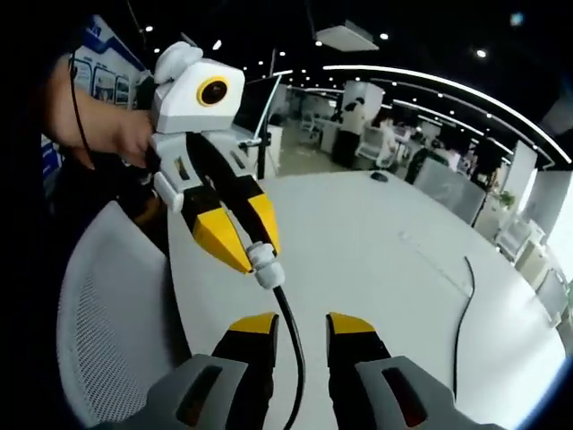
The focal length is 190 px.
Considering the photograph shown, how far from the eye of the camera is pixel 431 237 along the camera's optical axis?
536mm

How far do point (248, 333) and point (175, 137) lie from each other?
15.3 centimetres

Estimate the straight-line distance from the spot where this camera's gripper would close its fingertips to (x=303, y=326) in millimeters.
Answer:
169

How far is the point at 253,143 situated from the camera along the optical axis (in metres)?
0.58

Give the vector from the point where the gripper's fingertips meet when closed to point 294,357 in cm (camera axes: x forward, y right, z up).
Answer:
(9.2, -0.5, -12.7)

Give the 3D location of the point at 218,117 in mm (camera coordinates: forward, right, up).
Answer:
(139, -68, 93)

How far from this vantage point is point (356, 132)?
3.10 metres

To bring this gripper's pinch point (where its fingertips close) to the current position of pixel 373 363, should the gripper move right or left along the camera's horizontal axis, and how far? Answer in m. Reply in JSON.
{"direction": "right", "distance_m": 0.026}

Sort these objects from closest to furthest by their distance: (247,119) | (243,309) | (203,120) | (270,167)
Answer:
(203,120), (243,309), (247,119), (270,167)

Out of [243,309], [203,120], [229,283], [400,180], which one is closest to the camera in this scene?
[203,120]

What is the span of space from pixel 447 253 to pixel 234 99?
0.69 m

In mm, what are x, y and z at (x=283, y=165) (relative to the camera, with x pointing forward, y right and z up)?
(3041, -190, 963)

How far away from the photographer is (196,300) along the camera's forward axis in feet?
0.87

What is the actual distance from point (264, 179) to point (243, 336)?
0.65 meters

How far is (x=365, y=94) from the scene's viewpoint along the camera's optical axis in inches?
148.15

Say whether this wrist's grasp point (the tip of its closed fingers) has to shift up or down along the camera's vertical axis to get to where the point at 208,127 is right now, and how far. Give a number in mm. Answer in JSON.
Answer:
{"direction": "up", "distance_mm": 148}

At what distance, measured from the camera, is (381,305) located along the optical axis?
1.010ft

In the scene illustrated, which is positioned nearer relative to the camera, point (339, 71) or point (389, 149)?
point (389, 149)

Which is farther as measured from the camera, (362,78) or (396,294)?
(362,78)

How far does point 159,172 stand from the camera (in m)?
0.11

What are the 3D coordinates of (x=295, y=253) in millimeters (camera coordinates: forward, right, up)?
(398, 2, -63)

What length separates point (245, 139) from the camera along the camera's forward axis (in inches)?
22.13

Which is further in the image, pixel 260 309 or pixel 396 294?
pixel 396 294

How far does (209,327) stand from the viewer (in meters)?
0.23

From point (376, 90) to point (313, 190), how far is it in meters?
5.11

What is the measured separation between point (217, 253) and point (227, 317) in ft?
0.63

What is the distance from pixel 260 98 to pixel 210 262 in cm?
57.5
